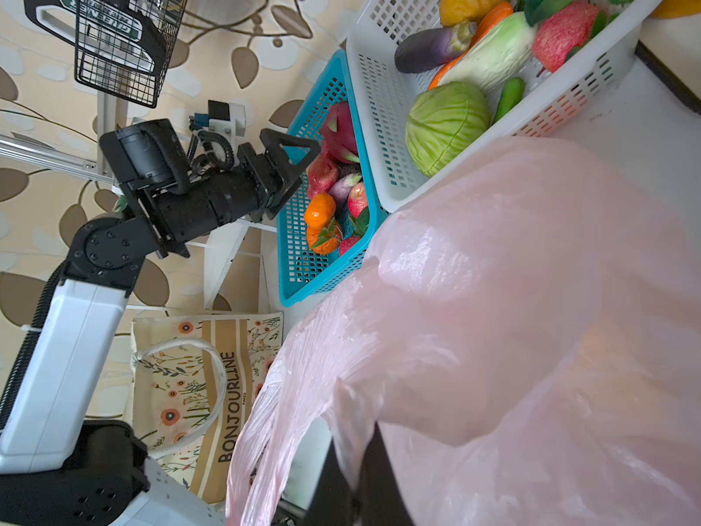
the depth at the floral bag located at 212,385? 60 centimetres
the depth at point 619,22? 17 centimetres
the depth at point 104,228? 28 centimetres
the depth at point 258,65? 56 centimetres
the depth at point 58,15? 33 centimetres
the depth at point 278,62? 56 centimetres
